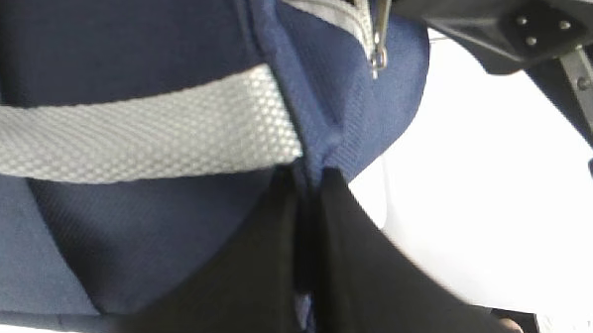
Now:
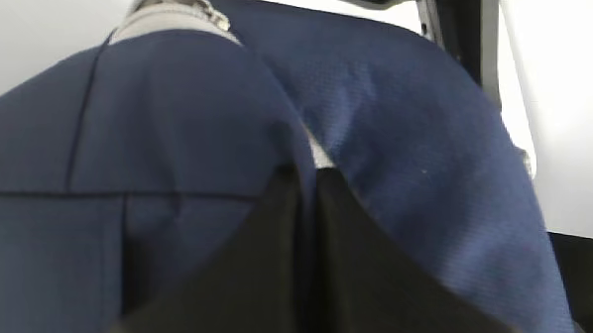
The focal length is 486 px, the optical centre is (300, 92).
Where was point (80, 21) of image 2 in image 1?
out of view
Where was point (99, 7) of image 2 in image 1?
out of view
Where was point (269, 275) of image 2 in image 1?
on the gripper
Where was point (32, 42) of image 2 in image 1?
out of view
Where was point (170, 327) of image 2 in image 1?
on the gripper
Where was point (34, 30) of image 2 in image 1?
out of view
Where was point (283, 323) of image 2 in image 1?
on the gripper
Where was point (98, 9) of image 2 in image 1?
out of view
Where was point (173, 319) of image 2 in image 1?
on the gripper
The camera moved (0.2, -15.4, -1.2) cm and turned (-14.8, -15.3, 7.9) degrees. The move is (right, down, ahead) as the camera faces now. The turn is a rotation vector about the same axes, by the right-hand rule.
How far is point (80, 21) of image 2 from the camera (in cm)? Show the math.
Same point in image 1: out of view, so can't triangulate
Depth by eye: about 27.1 cm
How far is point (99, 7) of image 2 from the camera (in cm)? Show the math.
Same point in image 1: out of view, so can't triangulate
Depth by eye: about 27.9 cm
